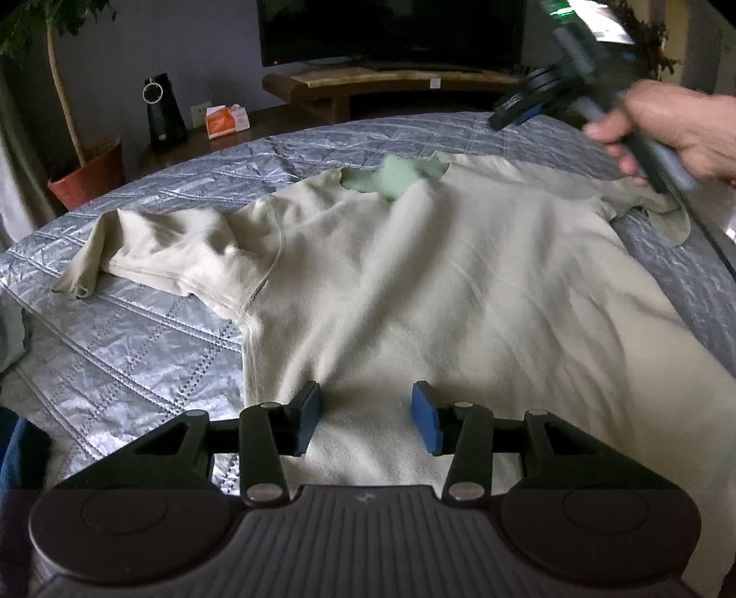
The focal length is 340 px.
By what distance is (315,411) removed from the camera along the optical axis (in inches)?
5.30

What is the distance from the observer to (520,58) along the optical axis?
1.134 m

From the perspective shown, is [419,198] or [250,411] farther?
[419,198]

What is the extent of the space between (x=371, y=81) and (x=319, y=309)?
869 millimetres

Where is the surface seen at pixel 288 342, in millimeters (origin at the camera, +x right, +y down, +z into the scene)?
(-39, 18, 180)

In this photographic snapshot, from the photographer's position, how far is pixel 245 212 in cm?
27.1

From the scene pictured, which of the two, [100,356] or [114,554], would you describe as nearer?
[114,554]

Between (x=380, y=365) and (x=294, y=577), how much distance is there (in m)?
0.133

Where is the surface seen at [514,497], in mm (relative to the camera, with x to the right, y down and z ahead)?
(28, 36, 56)

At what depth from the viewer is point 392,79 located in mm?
843

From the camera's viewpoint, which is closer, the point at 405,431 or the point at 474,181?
the point at 405,431

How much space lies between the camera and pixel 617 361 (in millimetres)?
173

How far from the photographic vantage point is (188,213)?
270 mm

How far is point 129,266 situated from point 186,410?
5.28 inches

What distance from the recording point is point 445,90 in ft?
3.358

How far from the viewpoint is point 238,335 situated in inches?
7.63

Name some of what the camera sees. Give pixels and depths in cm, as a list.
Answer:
- grey quilted bedspread [138,331]: 19.7 cm
- pale cream T-shirt [414,276]: 21.2 cm

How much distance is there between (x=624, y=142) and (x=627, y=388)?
0.570 ft
